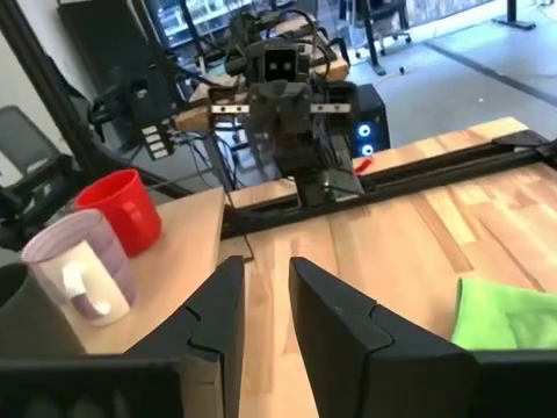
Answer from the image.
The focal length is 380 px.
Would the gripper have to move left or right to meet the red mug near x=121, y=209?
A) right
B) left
B) left
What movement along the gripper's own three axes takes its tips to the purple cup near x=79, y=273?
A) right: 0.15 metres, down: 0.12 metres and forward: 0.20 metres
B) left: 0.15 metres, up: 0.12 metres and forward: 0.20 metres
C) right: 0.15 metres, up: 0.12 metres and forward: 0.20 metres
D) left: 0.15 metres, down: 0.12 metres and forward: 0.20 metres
D) left: 0.15 metres, down: 0.12 metres and forward: 0.20 metres
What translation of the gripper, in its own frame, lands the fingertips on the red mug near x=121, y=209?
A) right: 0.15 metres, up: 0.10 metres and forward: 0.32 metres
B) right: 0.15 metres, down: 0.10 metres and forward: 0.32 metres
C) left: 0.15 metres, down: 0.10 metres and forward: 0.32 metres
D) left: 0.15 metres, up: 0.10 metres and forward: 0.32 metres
C) left: 0.15 metres, down: 0.10 metres and forward: 0.32 metres
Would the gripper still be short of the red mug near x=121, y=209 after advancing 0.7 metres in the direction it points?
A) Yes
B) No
B) No
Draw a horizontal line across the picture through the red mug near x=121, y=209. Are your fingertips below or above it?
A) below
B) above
A) below
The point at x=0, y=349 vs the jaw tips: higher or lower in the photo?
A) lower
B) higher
A) lower
